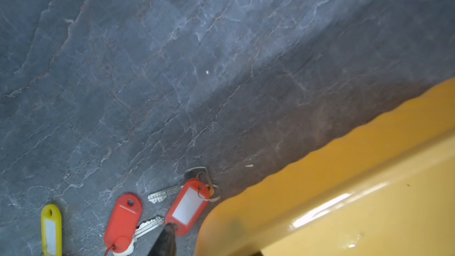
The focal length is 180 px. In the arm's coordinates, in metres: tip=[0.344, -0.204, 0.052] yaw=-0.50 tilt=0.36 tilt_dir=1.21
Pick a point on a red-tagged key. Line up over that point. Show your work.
Red-tagged key: at (188, 207)
Spot straight below the gripper: (206, 193)
Gap right in the picture ~ -0.015 m
Gap up in the picture ~ -0.010 m
Picture right, in the arm's axes = (cos(yaw), sin(yaw)) = (cos(-0.50), sin(-0.50)) = (0.878, -0.479)
Picture up, in the arm's axes = (-sin(yaw), cos(yaw)) = (0.479, 0.878)
Move = gap right * picture right + gap up * picture up = -0.015 * (0.878, -0.479) + (-0.010) * (0.479, 0.878) = (-0.018, -0.002) m
Target = tip + move = (0.344, -0.204) + (-0.018, -0.002) = (0.326, -0.206) m
Length of the move = sqrt((-0.018)**2 + (-0.002)**2) = 0.018 m
Lined up to begin with (within 0.02 m)? 0.018 < 0.02, so yes
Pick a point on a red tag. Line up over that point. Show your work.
Red tag: at (126, 215)
Spot straight below the gripper: (206, 193)
Gap right in the picture ~ -0.065 m
Gap up in the picture ~ -0.019 m
Picture right, in the arm's axes = (cos(yaw), sin(yaw)) = (cos(-0.50), sin(-0.50)) = (0.878, -0.479)
Picture up, in the arm's axes = (-sin(yaw), cos(yaw)) = (0.479, 0.878)
Move = gap right * picture right + gap up * picture up = -0.065 * (0.878, -0.479) + (-0.019) * (0.479, 0.878) = (-0.066, 0.014) m
Target = tip + move = (0.344, -0.204) + (-0.066, 0.014) = (0.278, -0.190) m
Length of the move = sqrt((-0.066)**2 + 0.014**2) = 0.067 m
Lined up to begin with (within 0.02 m)? 0.067 >= 0.02, so no
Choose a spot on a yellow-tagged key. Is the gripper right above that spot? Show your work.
Yellow-tagged key: at (51, 215)
Spot straight below the gripper: (206, 193)
Gap right in the picture ~ -0.130 m
Gap up in the picture ~ -0.022 m
Picture right, in the arm's axes = (cos(yaw), sin(yaw)) = (cos(-0.50), sin(-0.50)) = (0.878, -0.479)
Picture up, in the arm's axes = (-sin(yaw), cos(yaw)) = (0.479, 0.878)
Move = gap right * picture right + gap up * picture up = -0.130 * (0.878, -0.479) + (-0.022) * (0.479, 0.878) = (-0.125, 0.043) m
Target = tip + move = (0.344, -0.204) + (-0.125, 0.043) = (0.219, -0.161) m
Length of the move = sqrt((-0.125)**2 + 0.043**2) = 0.132 m
Lined up (within 0.02 m)? 0.132 >= 0.02, so no
